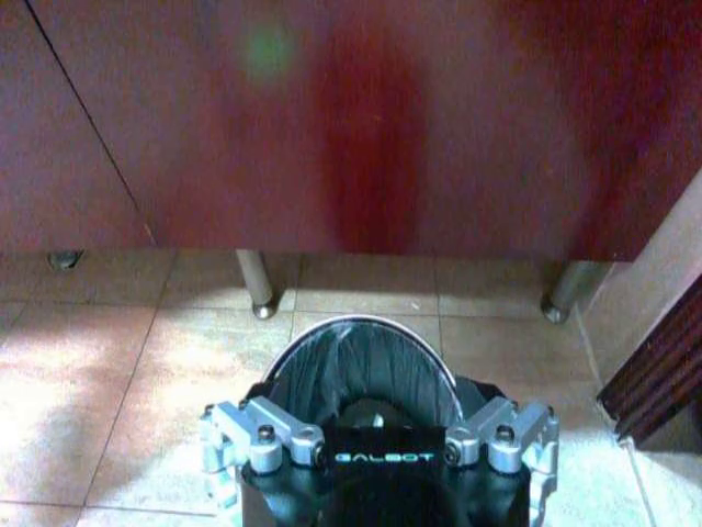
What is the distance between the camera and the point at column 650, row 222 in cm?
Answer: That's 49.6 centimetres.
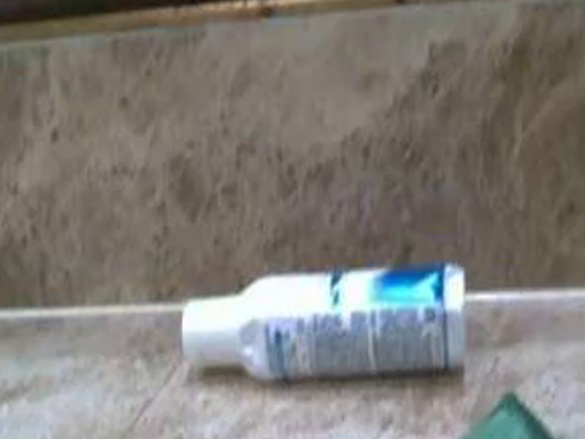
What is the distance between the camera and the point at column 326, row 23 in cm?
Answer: That's 36.2 centimetres.
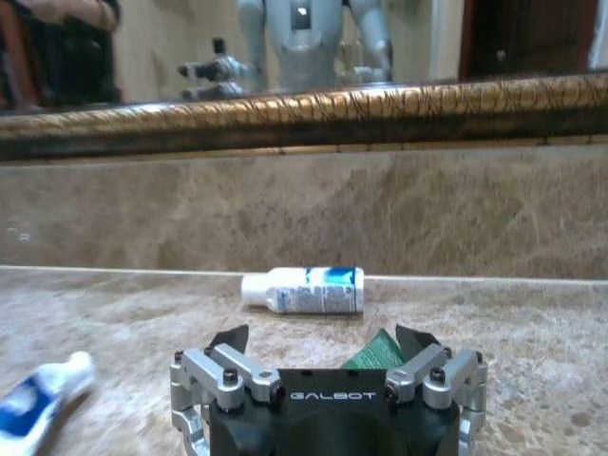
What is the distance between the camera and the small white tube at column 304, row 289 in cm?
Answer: That's 34.1 centimetres.
